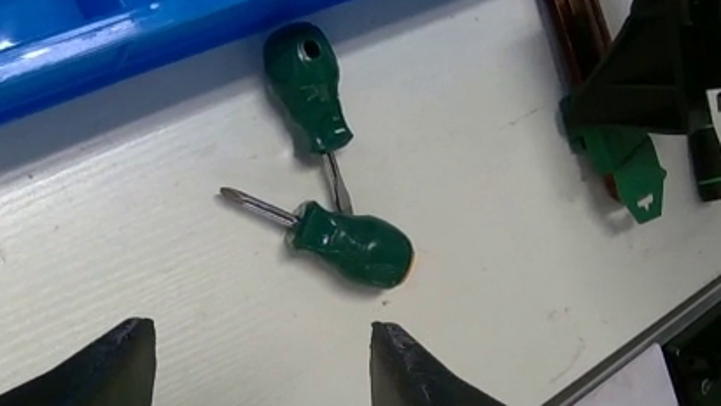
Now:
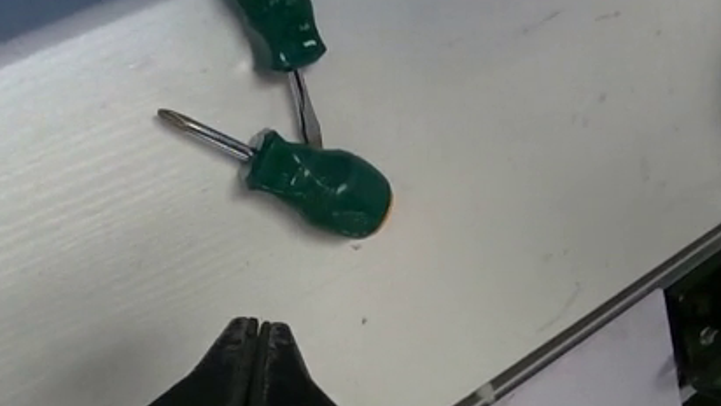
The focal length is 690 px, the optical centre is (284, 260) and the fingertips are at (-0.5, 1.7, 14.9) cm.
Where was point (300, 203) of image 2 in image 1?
[337, 260]
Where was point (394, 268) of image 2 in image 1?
[419, 322]
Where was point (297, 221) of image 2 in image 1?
[335, 277]
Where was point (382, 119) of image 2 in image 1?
[400, 195]
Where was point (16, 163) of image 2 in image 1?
[108, 229]
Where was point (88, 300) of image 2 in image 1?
[163, 343]
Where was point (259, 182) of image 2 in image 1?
[304, 243]
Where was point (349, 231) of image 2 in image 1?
[379, 282]
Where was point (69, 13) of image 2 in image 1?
[150, 112]
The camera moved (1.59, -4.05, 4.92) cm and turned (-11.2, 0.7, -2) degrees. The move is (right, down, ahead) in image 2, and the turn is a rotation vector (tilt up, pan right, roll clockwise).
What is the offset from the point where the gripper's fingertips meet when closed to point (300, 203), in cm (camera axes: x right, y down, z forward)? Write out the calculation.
Match in image 1: (337, 260)
Lens distortion: small
Corrected for the turn = (337, 260) rotated by (11.2, -0.7, 2) degrees = (332, 125)
Shift in y = 125 − 203 = -78 px
Pixels from centre = 125 − 260 = -135 px
Depth = (focal length × move down − pixels from centre × move ahead) ÷ shift = (690 × (-4.05) − (-135) × 4.92) ÷ (-78) = (-2794.5 − (-664.2)) ÷ (-78) = -2130.3 ÷ (-78) = 27.3 cm
Right of the camera = (x − centre x) × depth ÷ focal length = (300 − 284) × 27.3 ÷ 690 = 0.6 cm
Down from the camera = (y − centre y) × depth ÷ focal length = (203 − 260) × 27.3 ÷ 690 = -2.3 cm
Offset = (right, down, depth) − fingertips = (0.6, -2.3, 27.3) − (-0.5, 1.7, 14.9) = (1.1, -4.0, 12.4) cm
If I closed now, would that point be between the fingertips? no
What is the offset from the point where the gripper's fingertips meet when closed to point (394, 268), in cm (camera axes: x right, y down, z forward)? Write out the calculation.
Match in image 1: (419, 322)
Lens distortion: small
Corrected for the turn = (419, 322) rotated by (11.2, -0.7, 2) degrees = (410, 191)
Shift in y = 191 − 268 = -77 px
Pixels from centre = 191 − 260 = -69 px
Depth = (focal length × move down − pixels from centre × move ahead) ÷ shift = (690 × (-4.05) − (-69) × 4.92) ÷ (-77) = (-2794.5 − (-339.48)) ÷ (-77) = -2455.02 ÷ (-77) = 31.9 cm
Right of the camera = (x − centre x) × depth ÷ focal length = (394 − 284) × 31.9 ÷ 690 = 5.1 cm
Down from the camera = (y − centre y) × depth ÷ focal length = (268 − 260) × 31.9 ÷ 690 = 0.4 cm
Offset = (right, down, depth) − fingertips = (5.1, 0.4, 31.9) − (-0.5, 1.7, 14.9) = (5.6, -1.3, 17.0) cm
If I closed now, would that point be between the fingertips? no
